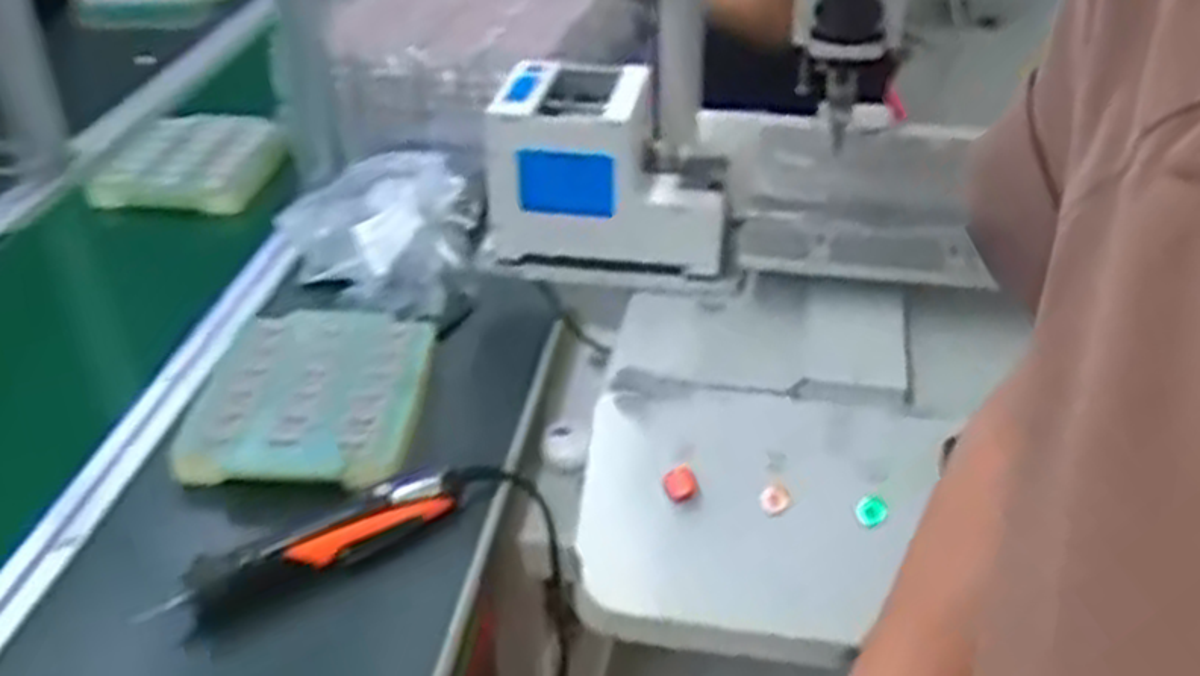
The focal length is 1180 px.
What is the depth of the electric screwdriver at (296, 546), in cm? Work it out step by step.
Opposite edges: (135, 617), (499, 470)
True size parallel to the image plane ≈ 28.9 cm
Size in pixels = √((499 − 135)² + (617 − 470)²) = 393 px
Distance from the camera = focal length × true size / size in pixels = 1180 × 28.9 / 393 = 86.8 cm
